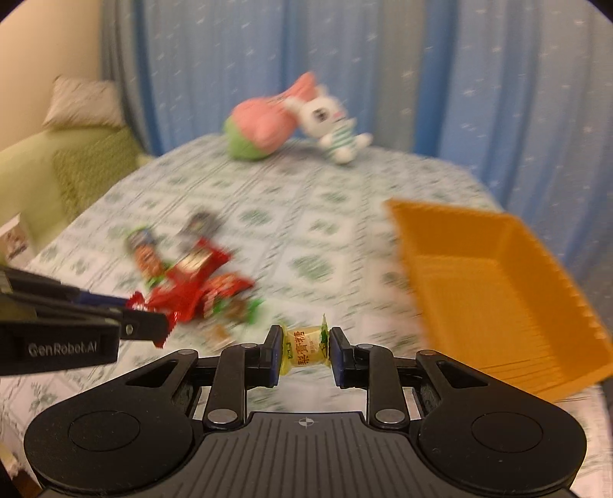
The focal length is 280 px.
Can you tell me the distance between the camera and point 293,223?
0.388 m

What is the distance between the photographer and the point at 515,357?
0.723 ft

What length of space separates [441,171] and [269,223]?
458 mm

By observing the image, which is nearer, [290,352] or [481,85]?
[290,352]

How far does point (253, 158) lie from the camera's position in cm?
57.3

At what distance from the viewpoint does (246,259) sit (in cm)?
32.6

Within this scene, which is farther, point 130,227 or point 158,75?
point 158,75

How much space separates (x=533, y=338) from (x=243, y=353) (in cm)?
31.4

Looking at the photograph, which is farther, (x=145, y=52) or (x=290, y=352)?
(x=145, y=52)

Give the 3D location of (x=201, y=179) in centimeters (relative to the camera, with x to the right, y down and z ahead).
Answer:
(-19.3, -16.1, 49.7)

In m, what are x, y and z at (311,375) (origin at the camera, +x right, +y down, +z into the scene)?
(0.005, 0.087, 0.216)

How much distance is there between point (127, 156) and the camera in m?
1.055

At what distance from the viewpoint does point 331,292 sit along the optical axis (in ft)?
0.947

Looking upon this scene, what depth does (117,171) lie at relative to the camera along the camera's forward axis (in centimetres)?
101.3

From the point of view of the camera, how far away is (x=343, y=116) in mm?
543

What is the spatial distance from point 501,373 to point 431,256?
0.175 meters

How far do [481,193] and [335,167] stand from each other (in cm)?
31.9

